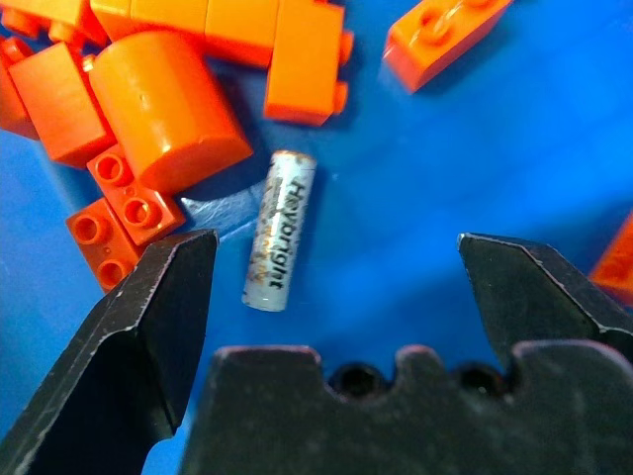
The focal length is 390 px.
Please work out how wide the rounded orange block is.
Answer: Around 3 cm, I'd say.
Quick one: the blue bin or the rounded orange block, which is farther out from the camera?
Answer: The blue bin lies farther out.
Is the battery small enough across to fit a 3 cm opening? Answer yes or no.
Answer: Yes
